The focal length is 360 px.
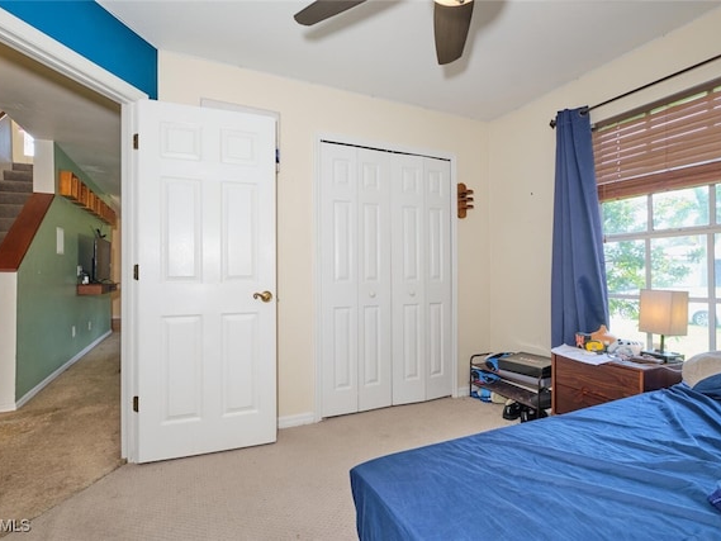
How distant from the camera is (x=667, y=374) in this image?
2010 mm

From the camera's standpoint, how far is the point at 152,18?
79.3 inches

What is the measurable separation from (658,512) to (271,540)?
4.42ft

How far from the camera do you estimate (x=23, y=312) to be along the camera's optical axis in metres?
2.99

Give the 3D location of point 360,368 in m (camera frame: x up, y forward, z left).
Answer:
(-0.78, 2.90, 0.01)

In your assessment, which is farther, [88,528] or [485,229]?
[485,229]

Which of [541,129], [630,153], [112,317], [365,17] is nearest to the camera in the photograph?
[365,17]

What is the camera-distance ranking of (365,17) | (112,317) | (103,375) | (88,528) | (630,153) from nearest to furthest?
(88,528), (365,17), (630,153), (103,375), (112,317)

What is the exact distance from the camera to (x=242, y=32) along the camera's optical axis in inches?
85.2

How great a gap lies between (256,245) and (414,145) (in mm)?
1679

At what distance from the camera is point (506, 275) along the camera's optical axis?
11.0 feet

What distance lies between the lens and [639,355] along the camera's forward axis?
2.19 metres

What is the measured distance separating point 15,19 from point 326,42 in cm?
151

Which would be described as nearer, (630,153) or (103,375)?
(630,153)

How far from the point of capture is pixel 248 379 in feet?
7.55

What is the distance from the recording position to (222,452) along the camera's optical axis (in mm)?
2208

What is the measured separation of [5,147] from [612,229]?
6.55 metres

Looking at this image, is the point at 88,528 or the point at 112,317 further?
the point at 112,317

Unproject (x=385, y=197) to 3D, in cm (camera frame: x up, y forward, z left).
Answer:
(61, 300, -20)

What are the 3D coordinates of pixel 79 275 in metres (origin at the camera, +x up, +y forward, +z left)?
(-0.06, 4.55, 3.64)

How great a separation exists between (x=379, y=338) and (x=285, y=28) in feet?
7.40

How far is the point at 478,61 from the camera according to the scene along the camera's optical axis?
8.22ft

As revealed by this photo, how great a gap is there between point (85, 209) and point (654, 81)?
236 inches
